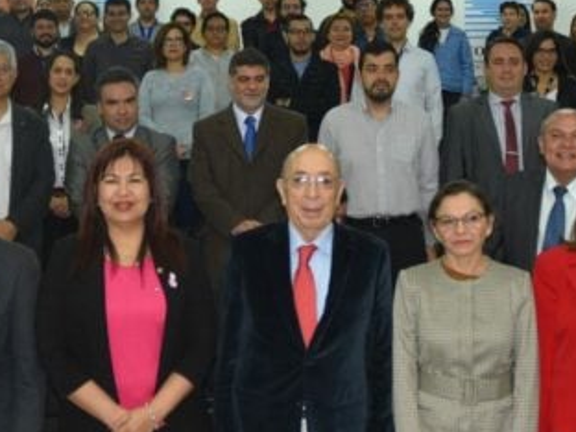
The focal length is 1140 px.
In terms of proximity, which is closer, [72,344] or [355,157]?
[72,344]

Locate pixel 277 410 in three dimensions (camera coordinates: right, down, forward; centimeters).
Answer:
(-3, 48, 284)

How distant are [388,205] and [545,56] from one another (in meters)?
2.08

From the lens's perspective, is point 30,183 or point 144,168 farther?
point 30,183

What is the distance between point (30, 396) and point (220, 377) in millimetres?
514

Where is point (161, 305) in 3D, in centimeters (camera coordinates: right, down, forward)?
(-33, 23, 294)

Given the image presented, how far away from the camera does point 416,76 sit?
19.6 ft

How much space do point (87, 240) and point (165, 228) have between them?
206 millimetres

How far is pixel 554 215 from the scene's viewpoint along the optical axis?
4.05 metres

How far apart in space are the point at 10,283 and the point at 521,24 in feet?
23.7

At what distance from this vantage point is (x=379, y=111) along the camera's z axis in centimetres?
474

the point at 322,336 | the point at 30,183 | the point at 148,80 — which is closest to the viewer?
the point at 322,336

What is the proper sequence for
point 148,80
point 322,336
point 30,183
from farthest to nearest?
point 148,80, point 30,183, point 322,336

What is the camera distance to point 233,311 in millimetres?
2907

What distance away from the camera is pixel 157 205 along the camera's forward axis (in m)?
3.00

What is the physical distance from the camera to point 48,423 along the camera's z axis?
4585 millimetres

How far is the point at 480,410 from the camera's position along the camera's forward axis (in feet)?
9.42

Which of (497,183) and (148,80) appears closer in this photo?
(497,183)

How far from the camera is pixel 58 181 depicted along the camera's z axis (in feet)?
17.4

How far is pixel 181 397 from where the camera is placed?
9.52 ft

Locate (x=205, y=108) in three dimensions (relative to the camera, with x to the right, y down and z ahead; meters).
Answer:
(-0.43, -0.57, 6.00)

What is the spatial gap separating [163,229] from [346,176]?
1.81m

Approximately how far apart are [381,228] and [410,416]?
6.05 ft
